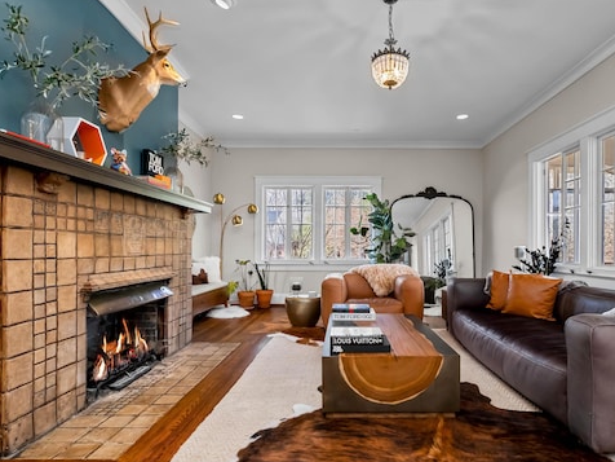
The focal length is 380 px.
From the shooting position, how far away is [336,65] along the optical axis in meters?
3.68

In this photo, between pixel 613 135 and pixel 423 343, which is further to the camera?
pixel 613 135

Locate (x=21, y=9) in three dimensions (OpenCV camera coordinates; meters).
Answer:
(-1.42, -1.11, 2.10)

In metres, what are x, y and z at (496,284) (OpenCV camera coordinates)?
(1.72, 0.48, 3.23)

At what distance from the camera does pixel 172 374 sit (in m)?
2.80

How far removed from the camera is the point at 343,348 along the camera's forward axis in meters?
1.98

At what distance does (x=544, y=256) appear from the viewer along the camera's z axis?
3.82 m

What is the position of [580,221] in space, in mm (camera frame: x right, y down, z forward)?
(2766, -92, 3544)

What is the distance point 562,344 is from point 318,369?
160 centimetres

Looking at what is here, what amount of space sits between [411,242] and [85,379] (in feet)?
15.9

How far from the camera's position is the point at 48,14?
92.6 inches

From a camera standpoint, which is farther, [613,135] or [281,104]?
[281,104]

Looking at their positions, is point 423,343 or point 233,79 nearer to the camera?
point 423,343

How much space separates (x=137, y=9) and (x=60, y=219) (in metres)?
1.83

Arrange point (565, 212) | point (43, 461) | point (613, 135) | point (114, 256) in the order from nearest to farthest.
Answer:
point (43, 461), point (114, 256), point (613, 135), point (565, 212)

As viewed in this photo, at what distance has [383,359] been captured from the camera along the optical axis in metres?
1.88

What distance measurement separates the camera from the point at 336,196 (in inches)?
250

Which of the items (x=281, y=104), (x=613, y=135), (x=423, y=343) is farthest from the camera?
(x=281, y=104)

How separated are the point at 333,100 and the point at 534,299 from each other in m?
3.10

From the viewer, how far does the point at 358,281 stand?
418 centimetres

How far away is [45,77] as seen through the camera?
7.39 feet

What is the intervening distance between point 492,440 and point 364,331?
2.66 feet

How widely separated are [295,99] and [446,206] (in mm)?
3083
